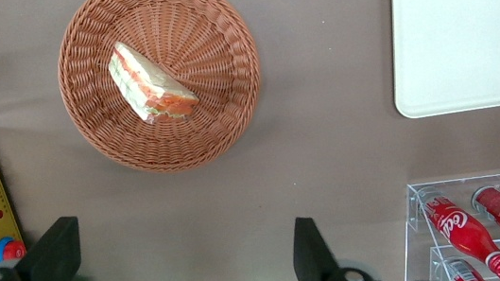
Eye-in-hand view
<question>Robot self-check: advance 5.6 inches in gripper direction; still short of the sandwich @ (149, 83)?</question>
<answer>Yes.</answer>
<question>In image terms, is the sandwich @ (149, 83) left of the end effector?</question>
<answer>Yes.</answer>
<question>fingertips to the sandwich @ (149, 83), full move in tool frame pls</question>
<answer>7.3 centimeters left, 2.9 centimeters up, 32.1 centimeters forward.</answer>
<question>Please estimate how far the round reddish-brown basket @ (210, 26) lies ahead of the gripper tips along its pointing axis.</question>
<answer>41.4 centimeters.</answer>
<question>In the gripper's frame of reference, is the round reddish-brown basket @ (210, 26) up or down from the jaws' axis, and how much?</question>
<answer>10.5 centimeters up.</answer>
